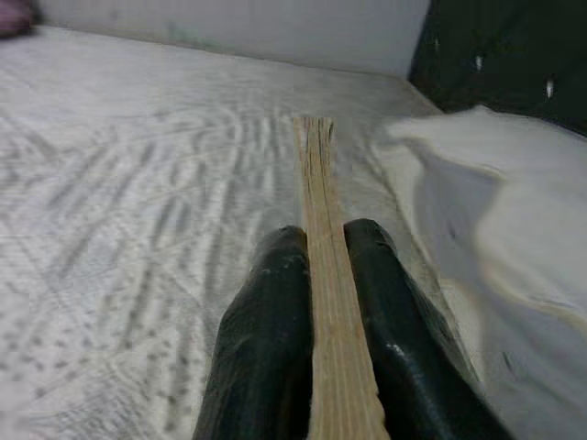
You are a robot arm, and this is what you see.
Estimate the real-world distance between the point at (145, 423) and the point at (105, 83). In mm, please. No need to be exact. Number only. 830
I'd like the distance from the camera to the point at (149, 97). In mm, please. No need to be exact. Number only. 847
From the camera, how far is the point at (413, 256) in mm? No need to be exact. Number only. 516
With the point at (326, 251) as zero, what's the depth of the point at (68, 317) in mm? No need to be exact. Number only. 268
Which is the closer of the two, the point at (105, 83) or the point at (502, 328)? point at (502, 328)
How far from the camera would you say the point at (145, 423) is in mm? No need to be exact. Number only. 281
What is the distance between the point at (502, 328) and the point at (68, 317), measured point to point in mm? No need to be exact. Number only. 396
